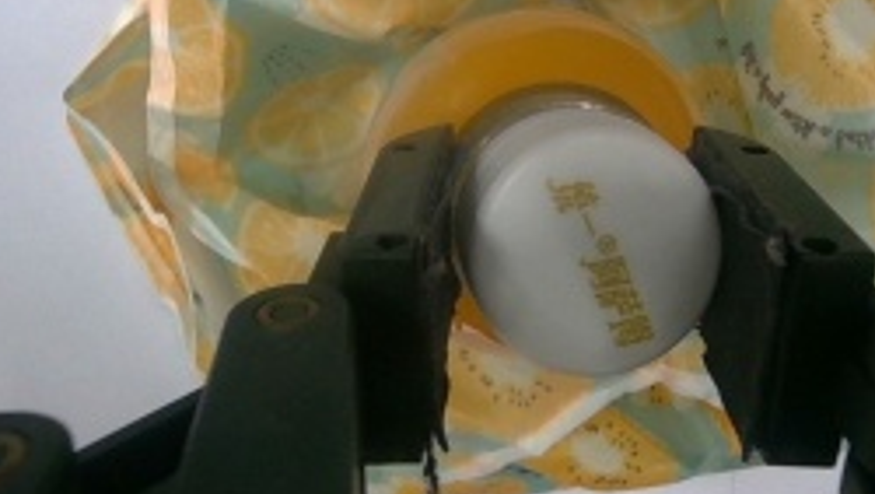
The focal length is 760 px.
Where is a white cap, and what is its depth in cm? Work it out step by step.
Location: (586, 225)
Edges: (588, 106), (588, 373)
Span in pixels = 373 - 106 = 267 px
True span: about 3.2 cm
Depth = focal length * true span / span in pixels = 760 * 3.2 / 267 = 9.1 cm
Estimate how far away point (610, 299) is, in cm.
8.9
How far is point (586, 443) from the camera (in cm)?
22.5
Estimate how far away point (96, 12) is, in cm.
25.2
